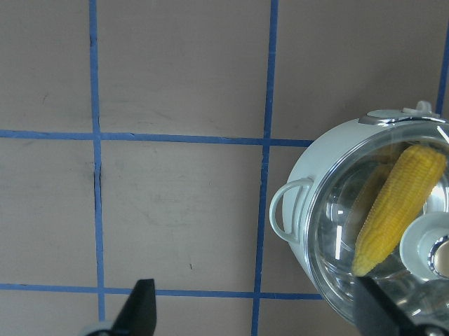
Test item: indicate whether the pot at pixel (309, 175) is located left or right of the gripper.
Right.
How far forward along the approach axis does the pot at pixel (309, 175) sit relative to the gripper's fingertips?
20.8 cm.
